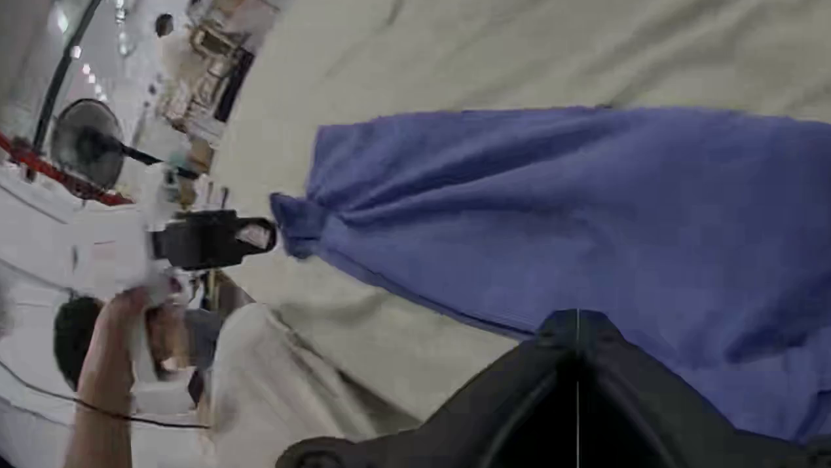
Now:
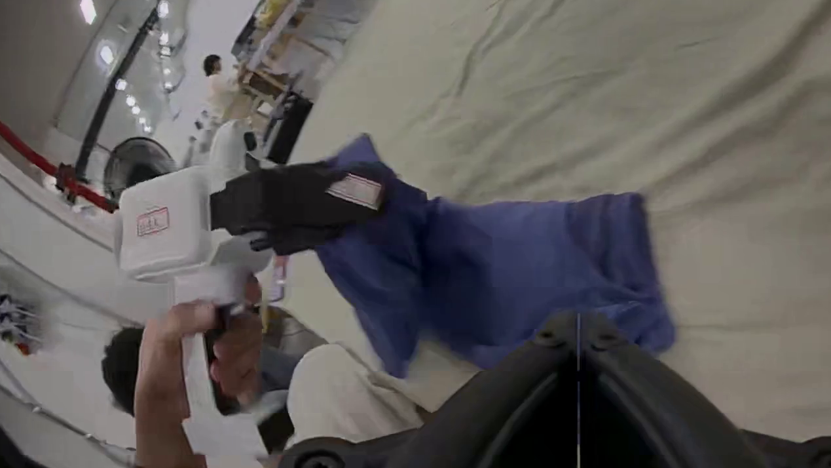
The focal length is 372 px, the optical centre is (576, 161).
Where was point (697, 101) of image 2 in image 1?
[637, 22]
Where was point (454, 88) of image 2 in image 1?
[384, 24]
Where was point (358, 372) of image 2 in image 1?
[280, 333]
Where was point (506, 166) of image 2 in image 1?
[428, 99]
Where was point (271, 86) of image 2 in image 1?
[221, 45]
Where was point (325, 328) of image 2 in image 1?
[253, 287]
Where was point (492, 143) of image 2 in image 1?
[416, 76]
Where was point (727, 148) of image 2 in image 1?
[668, 71]
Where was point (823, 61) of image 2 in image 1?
out of view
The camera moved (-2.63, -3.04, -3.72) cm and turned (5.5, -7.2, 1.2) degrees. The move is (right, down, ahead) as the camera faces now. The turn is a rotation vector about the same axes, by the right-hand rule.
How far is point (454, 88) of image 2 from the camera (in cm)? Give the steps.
In image 1: (384, 24)
Lens distortion: too large to triangulate
Estimated depth ≈ 53.6 cm
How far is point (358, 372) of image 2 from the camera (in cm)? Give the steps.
In image 1: (280, 333)
Lens distortion: too large to triangulate
Estimated depth ≈ 37.3 cm
